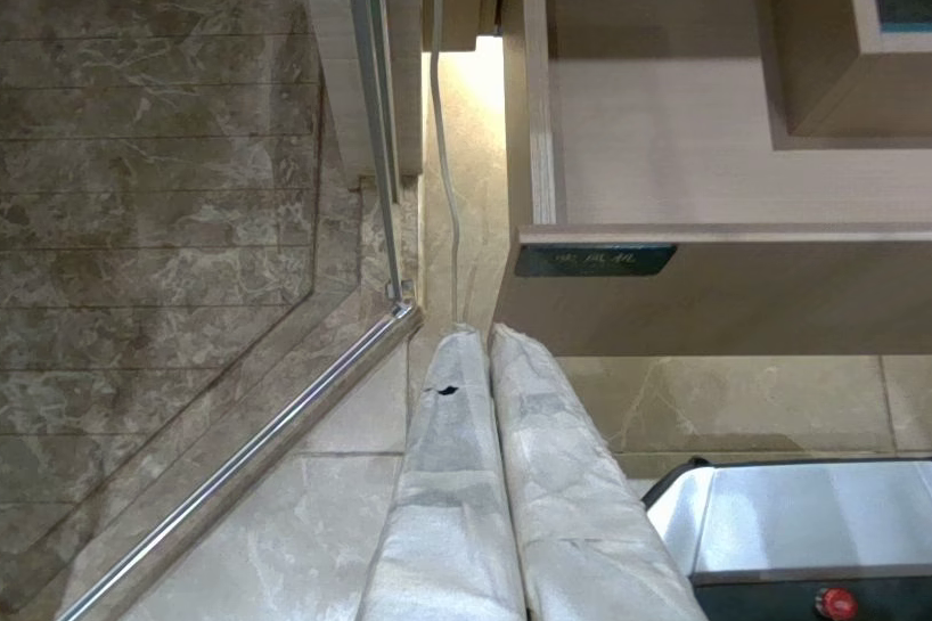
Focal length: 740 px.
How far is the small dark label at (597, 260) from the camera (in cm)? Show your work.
Actual size ≈ 9.7 cm
Edge pixels: (516, 260), (670, 260)
Size in the image = 670 - 516 = 154 px
Depth = focal length · actual size / size in the image = 740 · 9.7 / 154 = 46.6 cm
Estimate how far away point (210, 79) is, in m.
0.94
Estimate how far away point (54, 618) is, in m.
0.75
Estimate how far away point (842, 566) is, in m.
0.59
